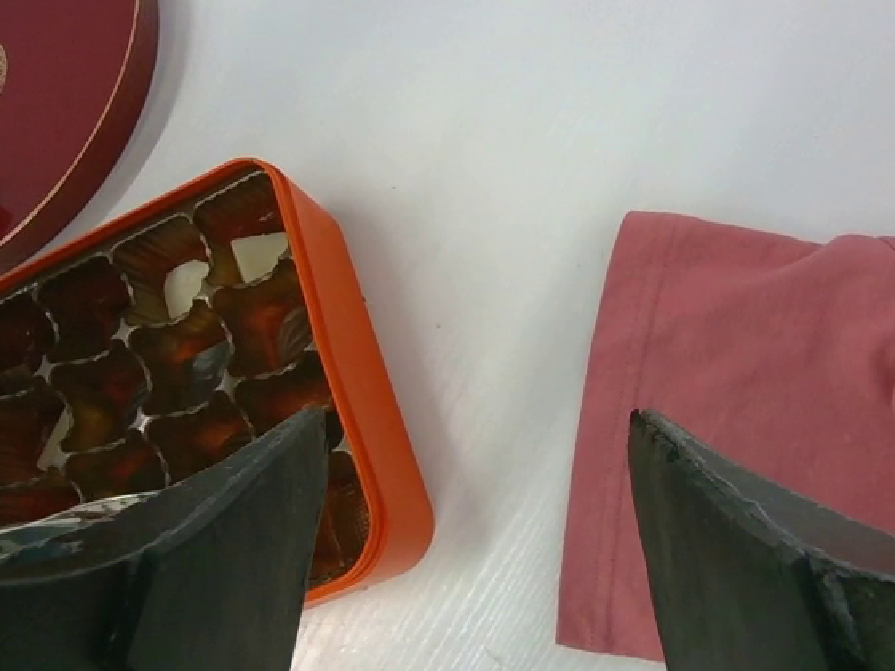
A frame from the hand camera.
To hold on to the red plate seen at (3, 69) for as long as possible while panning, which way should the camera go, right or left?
left

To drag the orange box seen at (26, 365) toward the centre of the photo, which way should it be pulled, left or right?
right

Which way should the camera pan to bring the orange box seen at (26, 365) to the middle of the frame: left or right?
left

